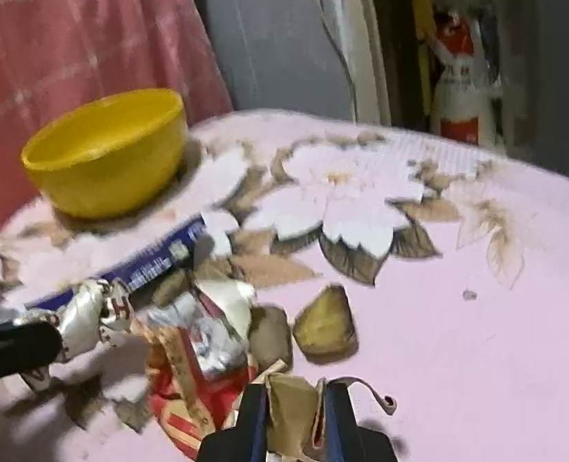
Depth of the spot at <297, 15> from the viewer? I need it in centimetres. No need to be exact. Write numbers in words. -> sixty-one centimetres
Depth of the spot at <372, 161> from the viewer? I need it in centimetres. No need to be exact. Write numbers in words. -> twenty-six centimetres
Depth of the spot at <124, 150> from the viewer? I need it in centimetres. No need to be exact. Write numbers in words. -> twenty-seven centimetres
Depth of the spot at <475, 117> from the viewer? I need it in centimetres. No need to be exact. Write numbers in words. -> one hundred thirty-nine centimetres
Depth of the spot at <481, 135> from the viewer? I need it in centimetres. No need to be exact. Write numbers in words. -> one hundred forty-one centimetres
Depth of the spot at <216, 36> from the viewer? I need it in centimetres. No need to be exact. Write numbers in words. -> sixty-six centimetres
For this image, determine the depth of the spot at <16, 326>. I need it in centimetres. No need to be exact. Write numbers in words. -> thirteen centimetres
